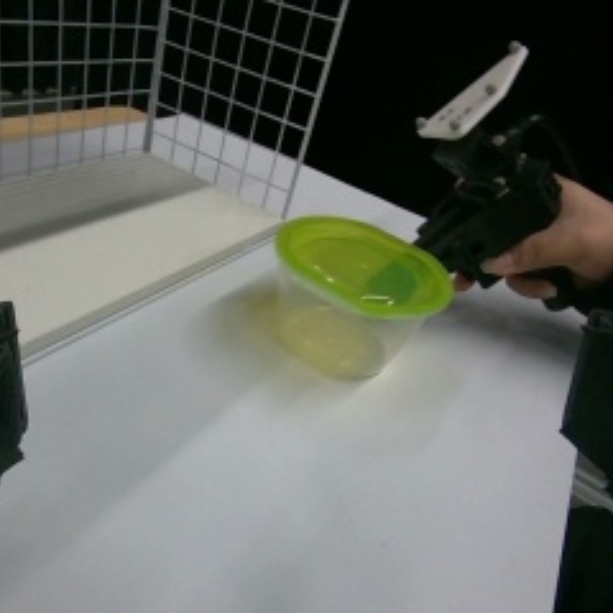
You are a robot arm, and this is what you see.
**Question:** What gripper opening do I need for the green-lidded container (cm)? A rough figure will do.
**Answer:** About 8 centimetres, judging by the image.

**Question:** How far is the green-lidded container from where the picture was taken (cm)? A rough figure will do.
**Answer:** Roughly 29 centimetres.

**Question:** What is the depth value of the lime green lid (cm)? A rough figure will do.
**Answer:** The depth is 37 centimetres.

